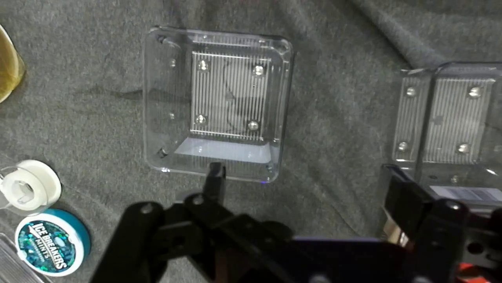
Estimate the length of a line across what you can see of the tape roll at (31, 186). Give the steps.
Real size ≈ 5.8 cm
Edge pixels: (30, 159), (30, 214)
Size in the image = 214 − 159 = 55 px
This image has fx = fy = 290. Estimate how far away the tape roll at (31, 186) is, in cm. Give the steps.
Distance from the camera = focal length × real size ÷ size in the image = 290 × 5.8 ÷ 55 = 30.6 cm
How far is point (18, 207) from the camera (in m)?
0.31
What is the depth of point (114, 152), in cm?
30.4
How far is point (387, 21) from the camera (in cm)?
24.4
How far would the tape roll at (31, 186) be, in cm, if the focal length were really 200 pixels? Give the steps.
Distance from the camera = focal length × real size ÷ size in the image = 200 × 5.8 ÷ 55 = 21.1 cm
